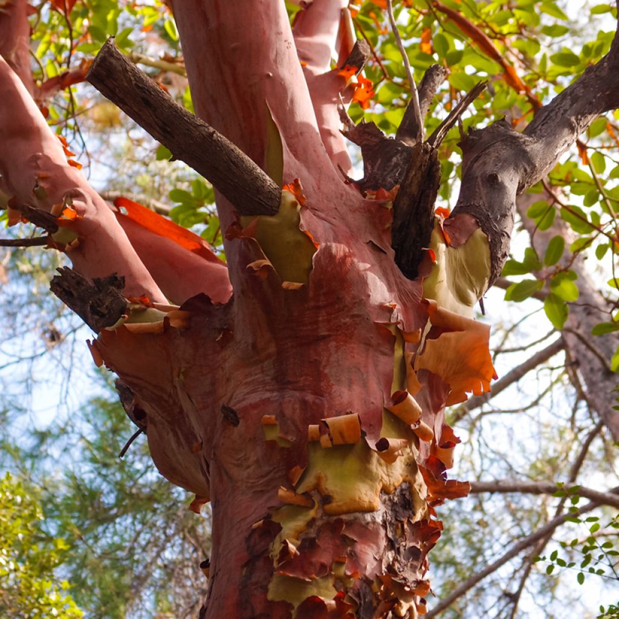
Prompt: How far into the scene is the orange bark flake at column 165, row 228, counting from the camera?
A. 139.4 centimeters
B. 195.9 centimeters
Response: A.

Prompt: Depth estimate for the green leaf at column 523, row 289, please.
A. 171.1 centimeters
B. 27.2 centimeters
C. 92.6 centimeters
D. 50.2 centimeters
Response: A.

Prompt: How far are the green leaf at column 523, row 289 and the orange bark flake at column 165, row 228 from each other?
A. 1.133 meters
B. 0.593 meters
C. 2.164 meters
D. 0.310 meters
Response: B.

